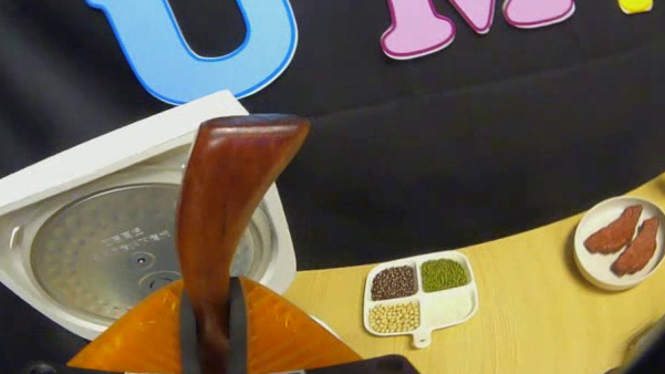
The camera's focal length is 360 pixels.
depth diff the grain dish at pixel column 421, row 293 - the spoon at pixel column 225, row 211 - 0.385 m
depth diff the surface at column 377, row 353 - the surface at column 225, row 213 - 0.323 m
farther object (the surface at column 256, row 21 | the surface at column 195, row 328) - the surface at column 256, row 21
